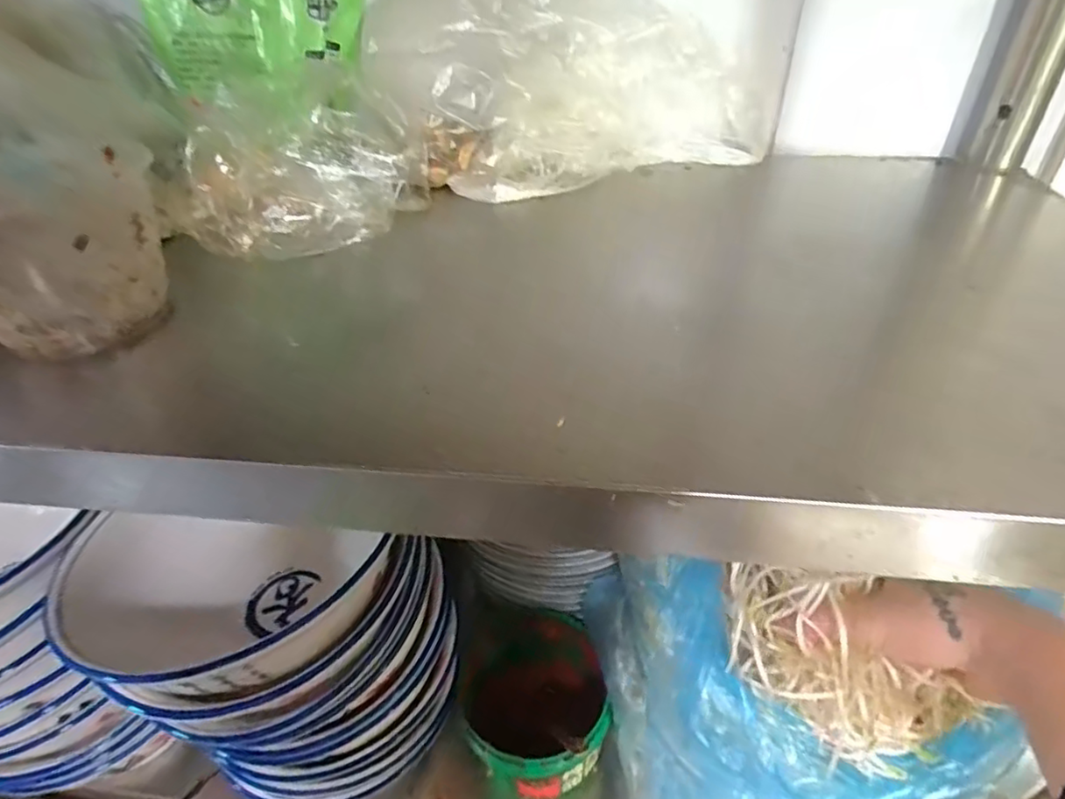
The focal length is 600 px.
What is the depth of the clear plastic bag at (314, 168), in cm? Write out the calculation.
Edges: (174, 188), (428, 201)
Physical size ≈ 16.9 cm
Apparent size = √((428 - 174)² + (201 - 188)²) = 254 px
Distance = focal length × physical size / apparent size = 600 × 16.9 / 254 = 39.9 cm
